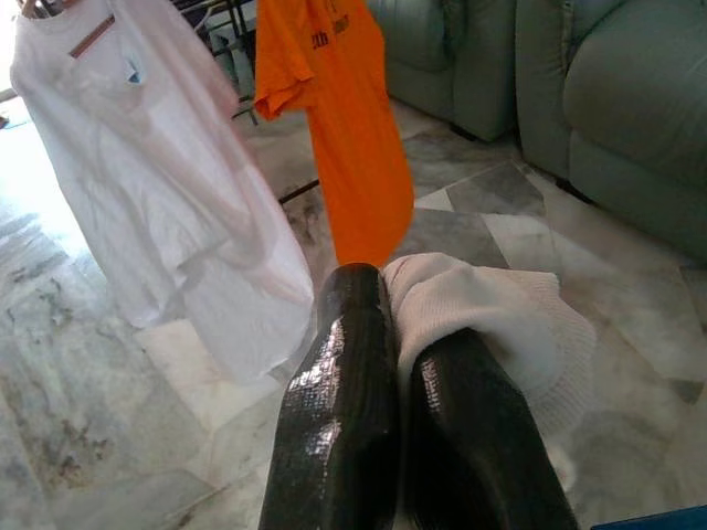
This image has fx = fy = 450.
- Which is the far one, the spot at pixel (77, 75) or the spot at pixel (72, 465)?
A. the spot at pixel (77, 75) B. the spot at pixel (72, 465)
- B. the spot at pixel (72, 465)
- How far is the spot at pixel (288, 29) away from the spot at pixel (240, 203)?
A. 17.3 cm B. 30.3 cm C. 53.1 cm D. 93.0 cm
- B. 30.3 cm
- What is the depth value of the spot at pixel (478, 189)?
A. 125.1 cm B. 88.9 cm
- A. 125.1 cm
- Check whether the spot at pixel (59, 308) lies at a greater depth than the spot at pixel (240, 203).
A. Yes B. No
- A. Yes
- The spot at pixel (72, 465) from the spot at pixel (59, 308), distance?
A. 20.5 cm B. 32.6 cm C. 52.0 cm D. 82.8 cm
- C. 52.0 cm
